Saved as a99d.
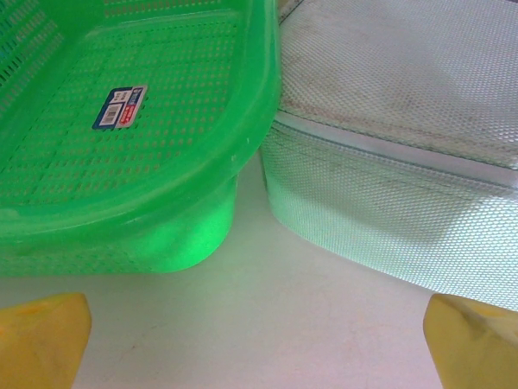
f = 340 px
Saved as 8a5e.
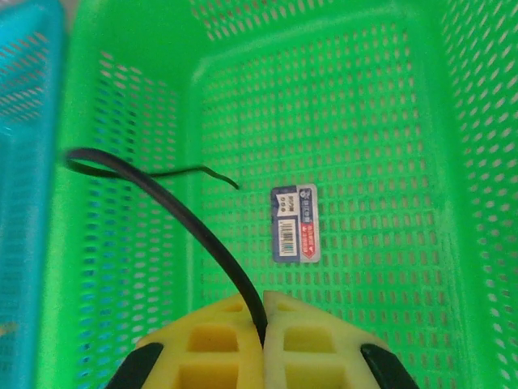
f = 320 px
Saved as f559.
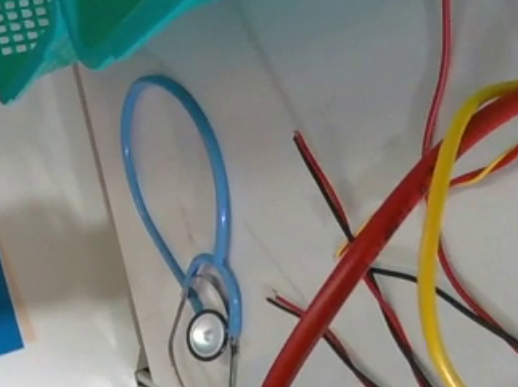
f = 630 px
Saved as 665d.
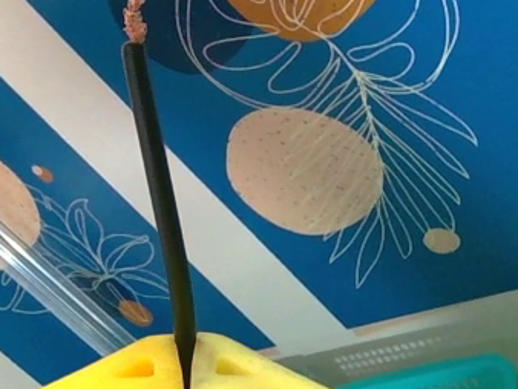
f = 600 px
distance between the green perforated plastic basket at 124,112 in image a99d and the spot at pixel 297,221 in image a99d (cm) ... 18
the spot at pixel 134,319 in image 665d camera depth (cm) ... 96
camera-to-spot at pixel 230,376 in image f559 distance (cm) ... 56
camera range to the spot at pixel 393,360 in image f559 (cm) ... 37
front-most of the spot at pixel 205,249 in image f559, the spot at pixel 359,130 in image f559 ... spot at pixel 359,130 in image f559
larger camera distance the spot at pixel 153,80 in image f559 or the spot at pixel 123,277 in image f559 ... spot at pixel 123,277 in image f559
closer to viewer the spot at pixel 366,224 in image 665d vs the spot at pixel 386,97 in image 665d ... spot at pixel 386,97 in image 665d
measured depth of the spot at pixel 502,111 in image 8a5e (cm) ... 14
